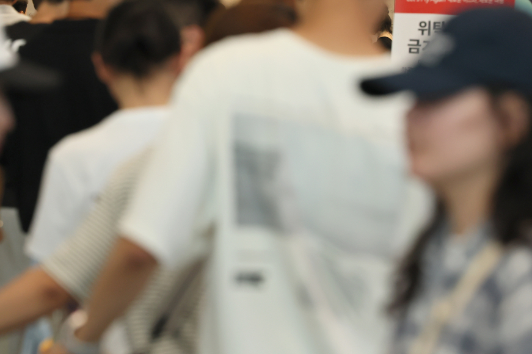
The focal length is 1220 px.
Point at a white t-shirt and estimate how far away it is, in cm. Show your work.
Position in the image: (87, 172)
Endpoints: (26, 250), (148, 106)
Size in the image = sqrt((148 - 26)^2 + (250 - 106)^2) = 189 px
True size: about 40.3 cm
Distance = focal length * true size / size in the image = 1220 * 40.3 / 189 = 260.1 cm
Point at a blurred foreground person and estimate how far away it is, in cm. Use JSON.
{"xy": [108, 201], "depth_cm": 227.8}
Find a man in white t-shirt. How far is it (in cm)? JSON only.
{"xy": [122, 126], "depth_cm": 258.8}
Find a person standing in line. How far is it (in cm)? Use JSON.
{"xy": [71, 60], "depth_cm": 345.6}
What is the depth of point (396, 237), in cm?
195.9
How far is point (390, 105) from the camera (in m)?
1.954
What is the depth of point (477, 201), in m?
1.849
